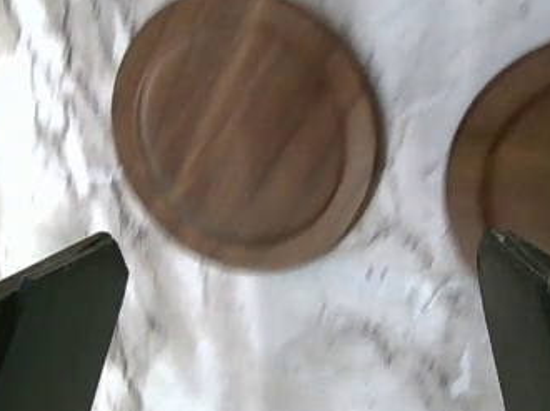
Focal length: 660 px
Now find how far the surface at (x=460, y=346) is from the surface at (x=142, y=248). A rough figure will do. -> 113mm
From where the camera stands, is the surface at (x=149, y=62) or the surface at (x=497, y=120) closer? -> The surface at (x=497, y=120)
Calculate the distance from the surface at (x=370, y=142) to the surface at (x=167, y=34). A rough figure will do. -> 70mm
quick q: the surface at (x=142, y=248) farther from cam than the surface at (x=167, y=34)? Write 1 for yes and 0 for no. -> 1
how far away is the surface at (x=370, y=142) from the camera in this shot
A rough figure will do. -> 184mm
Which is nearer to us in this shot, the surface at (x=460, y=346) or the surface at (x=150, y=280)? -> The surface at (x=460, y=346)
